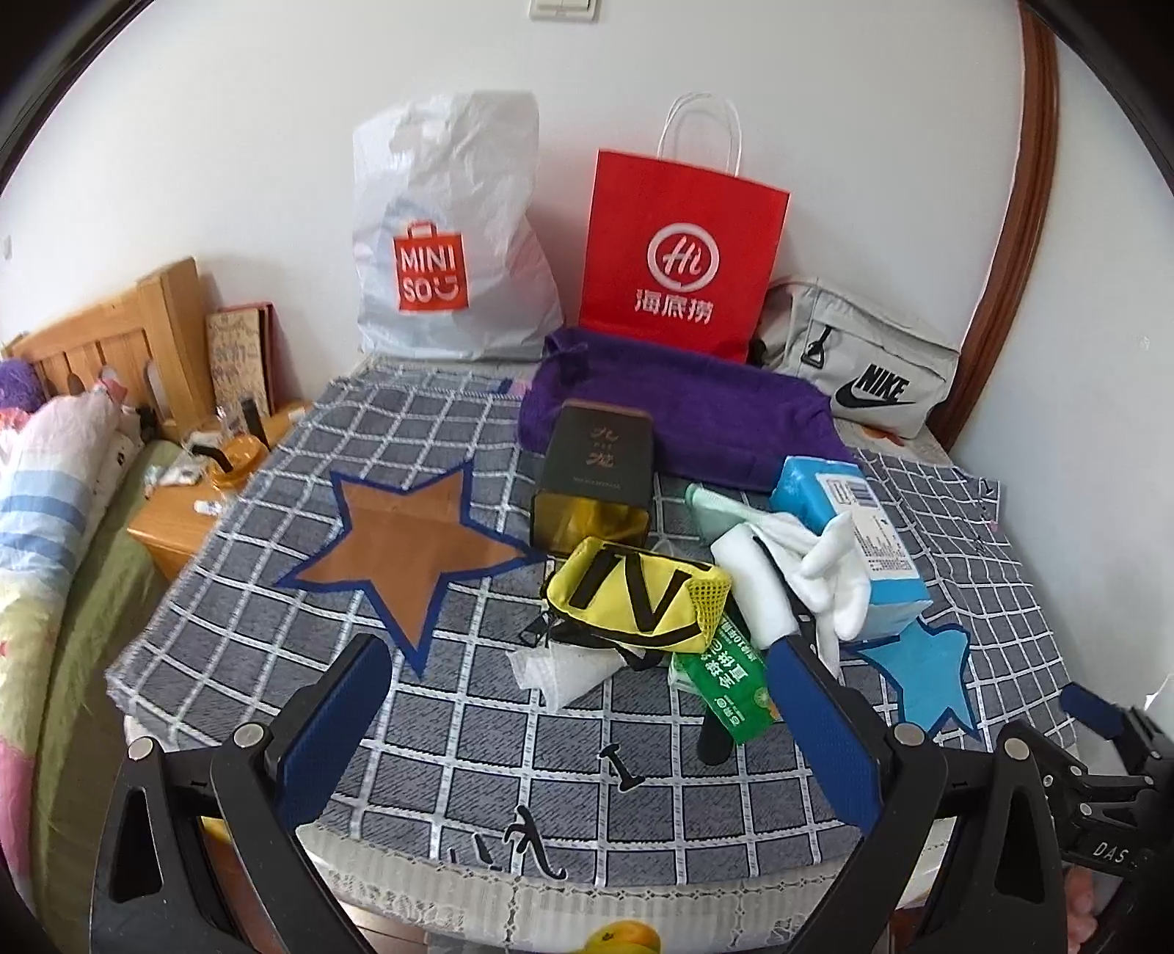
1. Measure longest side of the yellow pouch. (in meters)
roughly 0.104 m
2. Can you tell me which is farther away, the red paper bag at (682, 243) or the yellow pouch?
the red paper bag
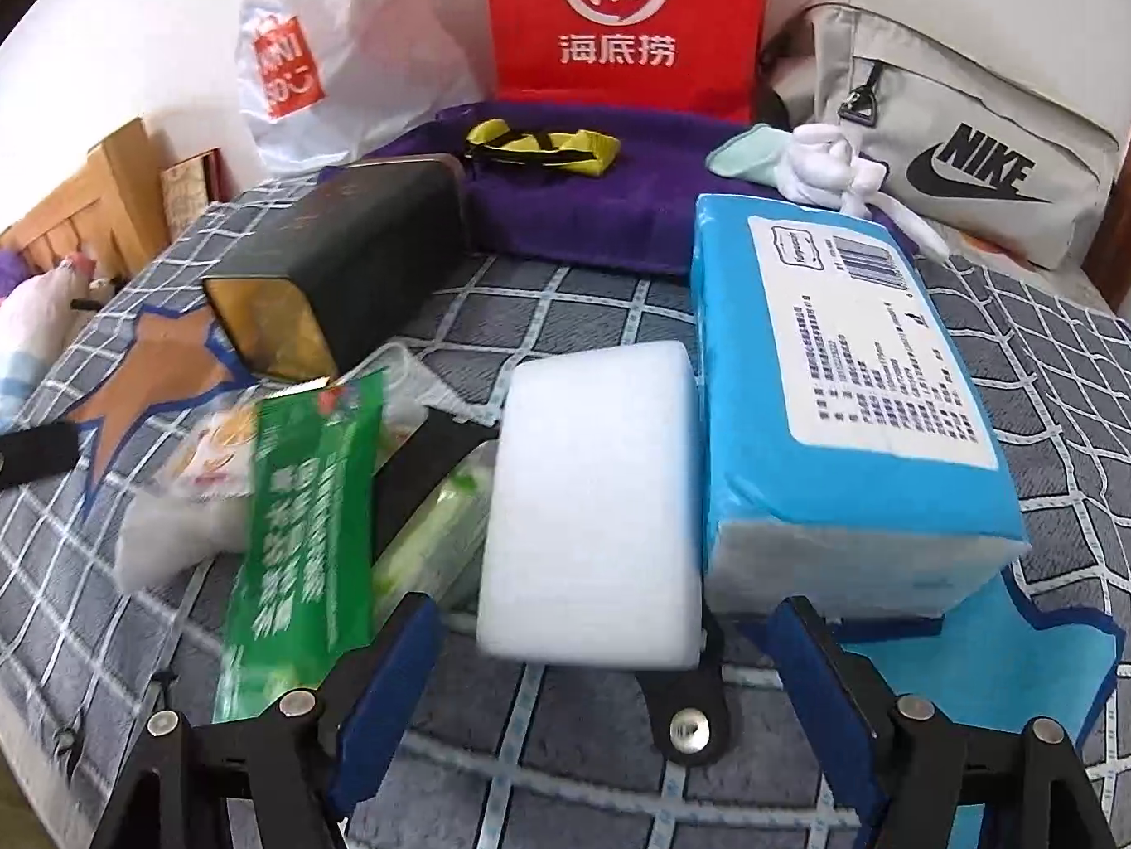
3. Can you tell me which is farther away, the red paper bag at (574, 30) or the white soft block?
the red paper bag
